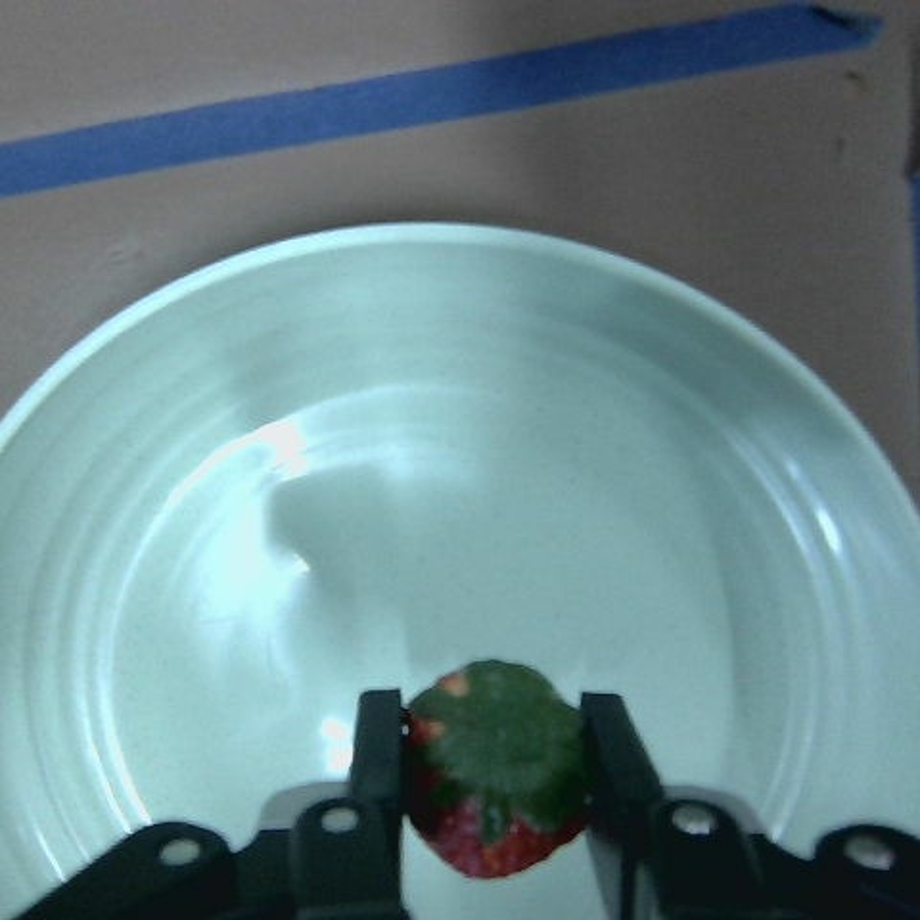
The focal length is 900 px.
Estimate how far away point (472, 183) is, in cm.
17.1
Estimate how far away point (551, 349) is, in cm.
16.7
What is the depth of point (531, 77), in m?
0.167
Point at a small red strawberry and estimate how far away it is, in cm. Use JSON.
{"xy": [495, 738], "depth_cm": 13.9}
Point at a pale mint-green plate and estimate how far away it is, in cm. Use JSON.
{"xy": [363, 459], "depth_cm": 17.8}
